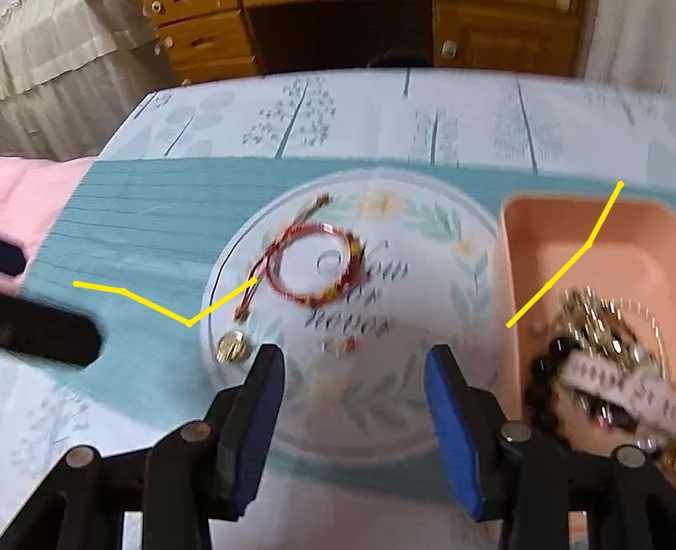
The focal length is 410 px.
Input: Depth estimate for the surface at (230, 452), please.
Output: 7.5 cm
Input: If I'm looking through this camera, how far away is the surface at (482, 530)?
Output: 15.8 cm
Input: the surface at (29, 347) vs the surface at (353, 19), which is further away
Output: the surface at (353, 19)
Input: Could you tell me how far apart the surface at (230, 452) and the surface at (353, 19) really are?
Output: 136.9 cm
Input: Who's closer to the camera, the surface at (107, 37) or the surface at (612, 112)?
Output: the surface at (612, 112)
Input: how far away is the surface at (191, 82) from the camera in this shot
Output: 113.5 cm
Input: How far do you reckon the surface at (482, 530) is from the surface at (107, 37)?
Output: 138.6 cm
